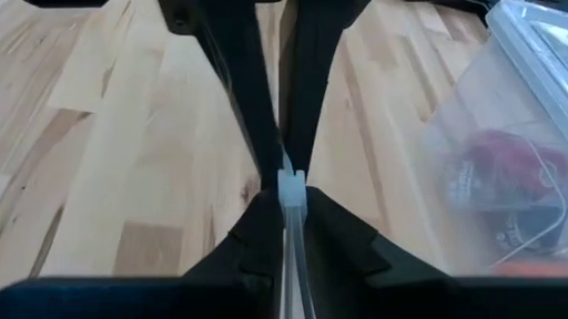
How far away from the viewer does the spot at pixel [151, 100] sit? Roughly is fine.
Answer: 13 inches.
How far off is the spot at pixel [237, 69] from whoever took this picture? Roughly is fine.
Answer: 4 inches.
closer one? the spot at pixel [398, 267] / the spot at pixel [521, 139]
Answer: The spot at pixel [398, 267].
Hey, which is nearer the camera, the spot at pixel [30, 294] or the spot at pixel [101, 115]?
Answer: The spot at pixel [30, 294].
Estimate how far from the lens the spot at pixel [79, 45] is. Roughly is fine.
Answer: 14 inches.
